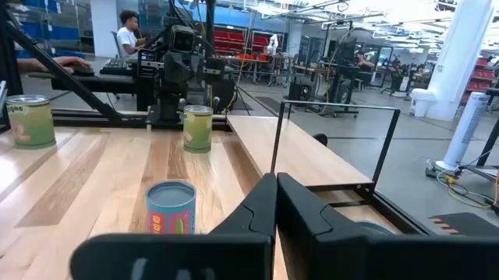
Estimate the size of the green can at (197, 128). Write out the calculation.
Real size ≈ 11.1 cm
Edges: (196, 152), (198, 105)
Size in pixels = √((198 - 196)² + (152 - 105)²) = 47 px
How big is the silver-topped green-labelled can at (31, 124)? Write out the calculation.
Real size ≈ 10.9 cm
Edges: (26, 95), (35, 148)
Size in pixels = √((35 - 26)² + (148 - 95)²) = 54 px
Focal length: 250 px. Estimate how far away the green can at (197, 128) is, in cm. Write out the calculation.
Depth = focal length · real size / size in pixels = 250 · 11.1 / 47 = 59.0 cm
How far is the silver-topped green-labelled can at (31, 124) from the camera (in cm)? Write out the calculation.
Depth = focal length · real size / size in pixels = 250 · 10.9 / 54 = 50.5 cm
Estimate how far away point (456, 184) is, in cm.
263.8
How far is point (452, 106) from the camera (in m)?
4.68
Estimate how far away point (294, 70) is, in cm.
458.2
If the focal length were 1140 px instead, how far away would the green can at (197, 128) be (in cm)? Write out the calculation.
Depth = focal length · real size / size in pixels = 1140 · 11.1 / 47 = 269.2 cm
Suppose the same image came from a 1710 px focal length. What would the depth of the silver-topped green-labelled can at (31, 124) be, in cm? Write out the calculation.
Depth = focal length · real size / size in pixels = 1710 · 10.9 / 54 = 345.2 cm
